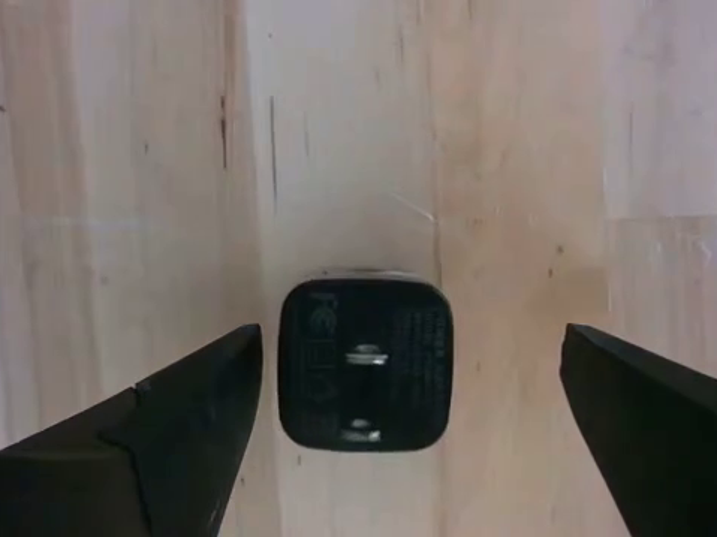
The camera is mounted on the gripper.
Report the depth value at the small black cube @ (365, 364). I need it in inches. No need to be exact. Depth: 3 in.
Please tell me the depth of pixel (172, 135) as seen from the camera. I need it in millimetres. 124 mm, roughly.
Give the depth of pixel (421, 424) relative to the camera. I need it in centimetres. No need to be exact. It's 9 cm away.
